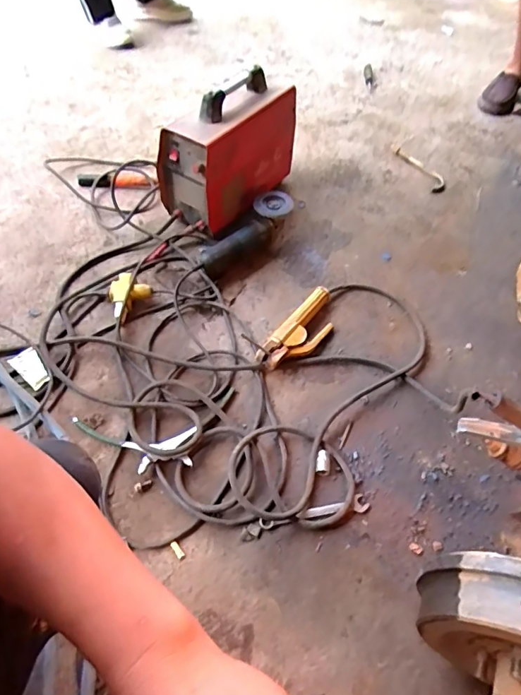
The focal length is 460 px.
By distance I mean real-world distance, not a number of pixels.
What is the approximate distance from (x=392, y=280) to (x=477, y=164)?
56.7 cm

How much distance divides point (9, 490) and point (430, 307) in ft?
3.115

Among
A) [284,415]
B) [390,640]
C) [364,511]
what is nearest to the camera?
[390,640]

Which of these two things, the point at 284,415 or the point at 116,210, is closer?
the point at 284,415

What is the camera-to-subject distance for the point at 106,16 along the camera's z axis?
168.2 centimetres

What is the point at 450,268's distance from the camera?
1.128 metres

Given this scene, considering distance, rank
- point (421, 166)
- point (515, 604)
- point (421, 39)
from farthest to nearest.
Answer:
point (421, 39), point (421, 166), point (515, 604)

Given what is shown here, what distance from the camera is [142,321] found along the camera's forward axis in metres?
1.002

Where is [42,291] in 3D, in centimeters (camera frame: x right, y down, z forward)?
(-49.8, -12.7, 104.1)

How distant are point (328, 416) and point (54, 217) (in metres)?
0.884

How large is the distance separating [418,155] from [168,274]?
83.3cm

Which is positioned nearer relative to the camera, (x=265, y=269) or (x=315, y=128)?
(x=265, y=269)

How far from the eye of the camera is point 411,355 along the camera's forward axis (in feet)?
3.185

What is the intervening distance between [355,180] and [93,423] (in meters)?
0.954

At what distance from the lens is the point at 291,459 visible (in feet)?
2.704

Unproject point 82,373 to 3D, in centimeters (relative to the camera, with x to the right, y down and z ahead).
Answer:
(-35.7, 5.4, 91.0)

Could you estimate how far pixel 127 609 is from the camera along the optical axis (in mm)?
279

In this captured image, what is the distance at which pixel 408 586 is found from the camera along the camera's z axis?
706mm

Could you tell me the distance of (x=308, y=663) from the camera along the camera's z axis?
641mm

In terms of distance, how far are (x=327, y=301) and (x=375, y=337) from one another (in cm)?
13.3

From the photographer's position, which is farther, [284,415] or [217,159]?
[217,159]

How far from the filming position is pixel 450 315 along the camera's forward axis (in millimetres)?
1044

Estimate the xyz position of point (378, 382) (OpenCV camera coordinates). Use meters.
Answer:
(0.232, 0.070, 0.909)
